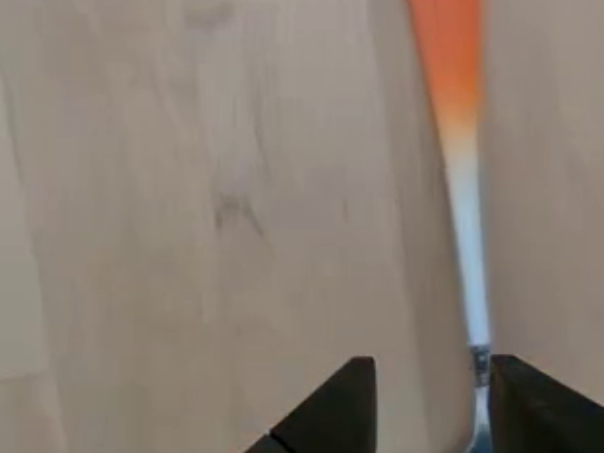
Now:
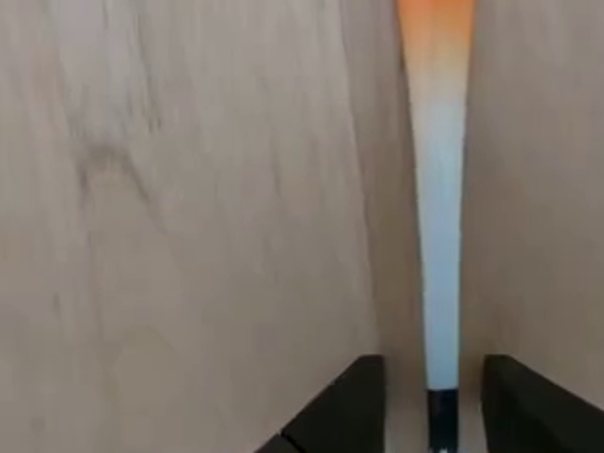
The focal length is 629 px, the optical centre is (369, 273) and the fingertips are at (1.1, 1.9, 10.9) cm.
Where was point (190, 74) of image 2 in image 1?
[291, 152]
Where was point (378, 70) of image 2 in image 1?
[409, 150]
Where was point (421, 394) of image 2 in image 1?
[465, 349]
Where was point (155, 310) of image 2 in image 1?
[266, 306]
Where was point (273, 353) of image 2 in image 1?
[346, 331]
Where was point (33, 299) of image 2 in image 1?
[183, 302]
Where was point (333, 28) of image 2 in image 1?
[381, 122]
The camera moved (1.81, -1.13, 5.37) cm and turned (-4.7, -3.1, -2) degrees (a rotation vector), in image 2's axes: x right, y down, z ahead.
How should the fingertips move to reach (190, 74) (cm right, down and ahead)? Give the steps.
Same point in image 1: (291, 152)
Lens distortion: small
Without the rotation = (291, 152) rotated by (4.7, 3.1, 2) degrees = (329, 96)
Parallax in x = 329 - 190 = 139 px
Pixels from centre = 329 - 369 = -40 px
Depth = (focal length * move right - pixels from centre * move ahead) / parallax = (629 * 1.81 - (-40) * 5.37) / 139 = (1138.49 - (-214.8)) / 139 = 1353.29 / 139 = 9.7 cm
Right of the camera = (x - centre x) * depth / focal length = (190 - 369) * 9.7 / 629 = -2.8 cm
Down from the camera = (y - centre y) * depth / focal length = (74 - 273) * 9.7 / 629 = -3.1 cm
From the fingertips = (right, down, depth) - fingertips = (-2.8, -3.1, 9.7) - (1.1, 1.9, 10.9) = (-3.9, -5.0, -1.2) cm
Between the fingers? no
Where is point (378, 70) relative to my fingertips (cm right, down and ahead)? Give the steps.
Same point in image 1: (409, 150)
Lens distortion: small
Without the rotation = (409, 150) rotated by (4.7, 3.1, 2) degrees = (450, 97)
Parallax in x = 450 - 378 = 72 px
Pixels from centre = 450 - 369 = 81 px
Depth = (focal length * move right - pixels from centre * move ahead) / parallax = (629 * 1.81 - 81 * 5.37) / 72 = (1138.49 - 434.97) / 72 = 703.52 / 72 = 9.8 cm
Right of the camera = (x - centre x) * depth / focal length = (378 - 369) * 9.8 / 629 = 0.1 cm
Down from the camera = (y - centre y) * depth / focal length = (70 - 273) * 9.8 / 629 = -3.2 cm
From the fingertips = (right, down, depth) - fingertips = (0.1, -3.2, 9.8) - (1.1, 1.9, 10.9) = (-1.0, -5.1, -1.1) cm
Between the fingers? no
